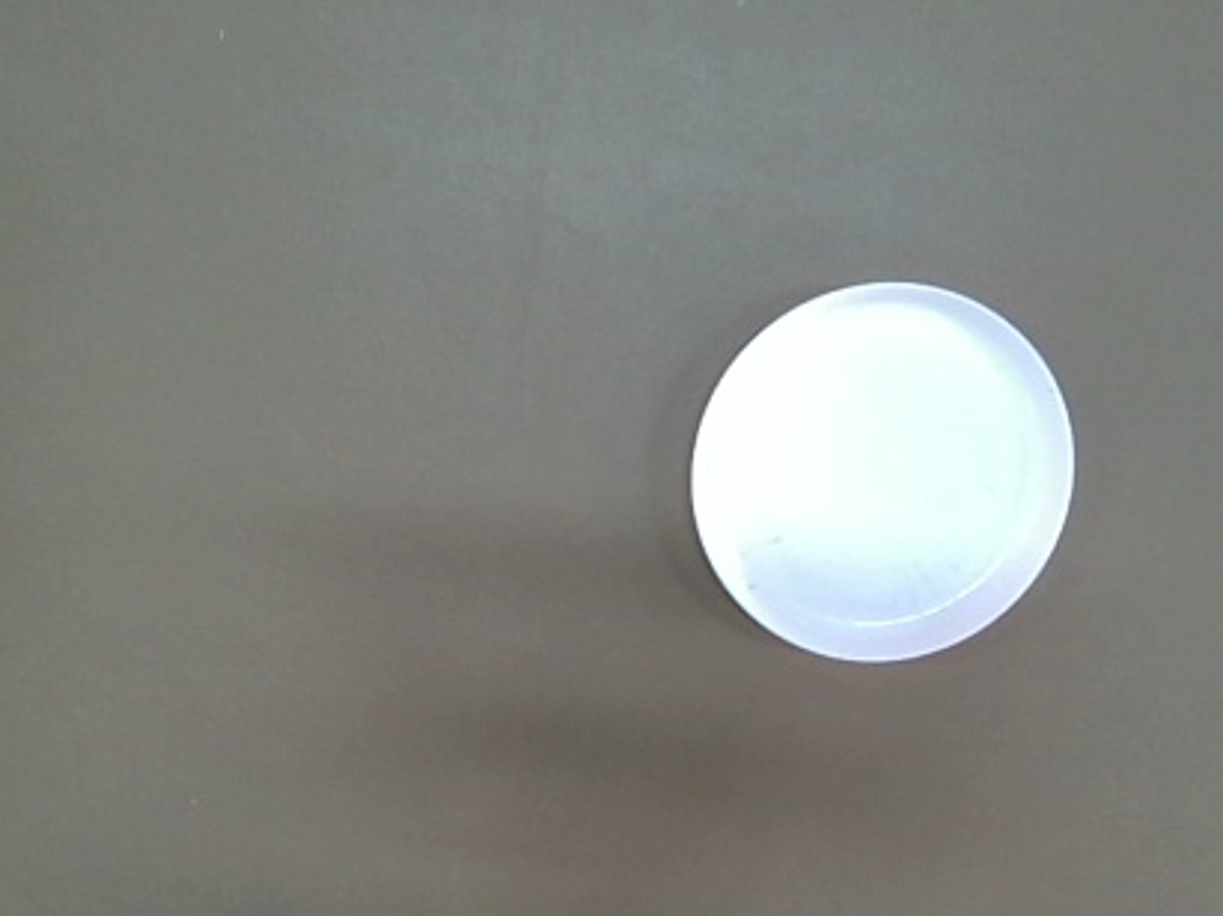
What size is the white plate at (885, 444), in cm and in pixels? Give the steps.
Actual span: about 18.6 cm
Edge pixels: (746, 608), (1019, 335)
Span in pixels = sqrt((1019 - 746)^2 + (608 - 335)^2) = 386 px
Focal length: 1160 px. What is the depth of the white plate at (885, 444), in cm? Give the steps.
Distance from the camera = focal length * actual span / span in pixels = 1160 * 18.6 / 386 = 55.9 cm
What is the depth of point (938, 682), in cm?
60.8
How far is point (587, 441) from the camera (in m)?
0.580
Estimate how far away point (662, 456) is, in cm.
58.1
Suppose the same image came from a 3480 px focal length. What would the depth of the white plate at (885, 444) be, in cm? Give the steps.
Distance from the camera = focal length * actual span / span in pixels = 3480 * 18.6 / 386 = 167.7 cm
